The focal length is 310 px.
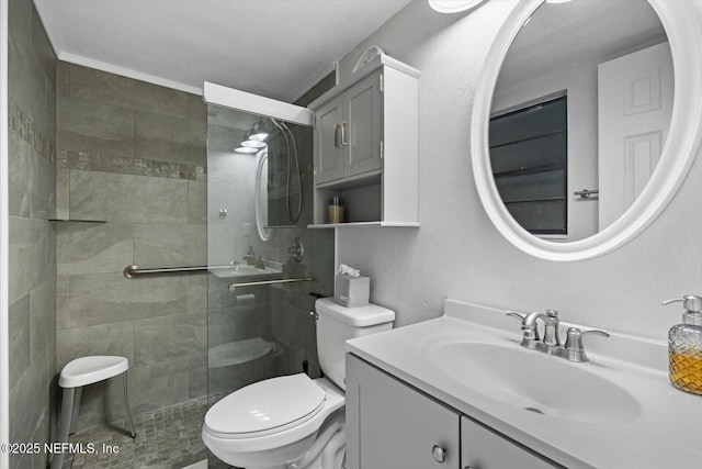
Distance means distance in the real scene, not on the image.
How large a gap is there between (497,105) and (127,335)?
253cm

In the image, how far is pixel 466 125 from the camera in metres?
1.21

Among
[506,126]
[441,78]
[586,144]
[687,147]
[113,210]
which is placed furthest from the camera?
[113,210]

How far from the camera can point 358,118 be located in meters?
1.48

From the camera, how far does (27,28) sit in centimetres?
136

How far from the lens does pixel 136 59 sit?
2.00 meters

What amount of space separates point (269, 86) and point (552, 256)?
2.16 m

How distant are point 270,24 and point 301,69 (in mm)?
470

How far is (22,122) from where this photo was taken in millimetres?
1283

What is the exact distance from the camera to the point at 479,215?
1158 mm

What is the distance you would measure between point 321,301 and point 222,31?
1542mm

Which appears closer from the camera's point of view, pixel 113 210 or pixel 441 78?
pixel 441 78

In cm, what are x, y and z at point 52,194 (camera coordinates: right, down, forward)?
(-171, -23, 180)

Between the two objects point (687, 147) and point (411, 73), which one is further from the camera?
point (411, 73)

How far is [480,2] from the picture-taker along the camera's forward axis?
3.76 feet

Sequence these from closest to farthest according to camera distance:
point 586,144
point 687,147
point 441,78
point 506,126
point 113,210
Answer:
point 687,147 → point 586,144 → point 506,126 → point 441,78 → point 113,210

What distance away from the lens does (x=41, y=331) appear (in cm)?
155

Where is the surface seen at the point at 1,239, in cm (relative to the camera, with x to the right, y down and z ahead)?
(-119, 2, 107)

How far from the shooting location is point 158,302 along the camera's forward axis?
2230 mm

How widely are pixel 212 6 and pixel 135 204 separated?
4.51ft

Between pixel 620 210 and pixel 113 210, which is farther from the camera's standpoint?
pixel 113 210

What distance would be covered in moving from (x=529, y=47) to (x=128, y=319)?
264cm

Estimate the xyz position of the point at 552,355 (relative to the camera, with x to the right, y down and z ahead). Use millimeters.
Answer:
(552, 331, 864)
